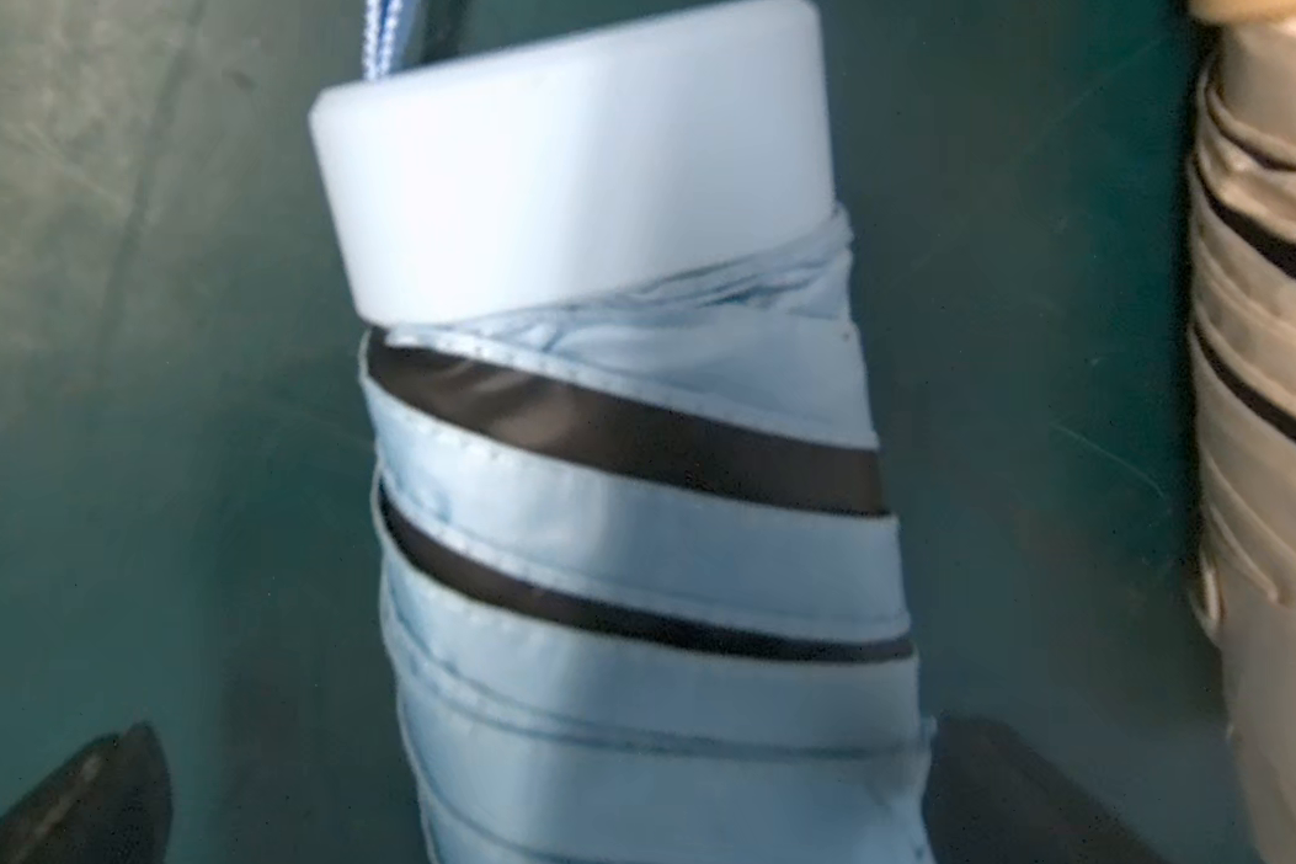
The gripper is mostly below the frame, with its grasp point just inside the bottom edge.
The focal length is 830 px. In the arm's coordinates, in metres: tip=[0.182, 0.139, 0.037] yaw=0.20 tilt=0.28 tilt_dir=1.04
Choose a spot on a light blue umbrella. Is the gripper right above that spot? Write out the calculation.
Light blue umbrella: at (635, 595)
Spot straight below the gripper: (538, 805)
Error right in the picture ≈ 0.008 m
Error up in the picture ≈ 0.028 m
Picture right, in the arm's axes = (cos(yaw), sin(yaw)) = (cos(0.20), sin(0.20)) = (0.980, 0.199)
Picture up, in the arm's axes = (-sin(yaw), cos(yaw)) = (-0.199, 0.980)
Move = error right * picture right + error up * picture up = 0.008 * (0.980, 0.199) + 0.028 * (-0.199, 0.980) = (0.002, 0.029) m
New position = tip + move = (0.182, 0.139) + (0.002, 0.029) = (0.184, 0.168) m
Distance to move = sqrt(0.002^2 + 0.029^2) = 0.029 m
Lined up (within 0.02 m)? 0.029 >= 0.02, so no
